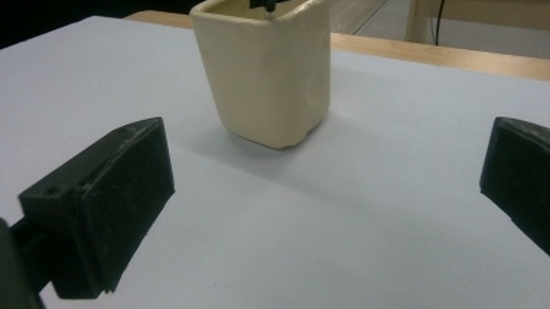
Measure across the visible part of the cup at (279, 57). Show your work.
True size ~ 9.6 cm
Edges: (208, 78), (329, 43)
Apparent size = sqrt((329 - 208)**2 + (78 - 43)**2) = 126 px
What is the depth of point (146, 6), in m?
1.368
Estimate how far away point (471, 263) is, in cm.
17.5
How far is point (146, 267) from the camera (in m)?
0.188
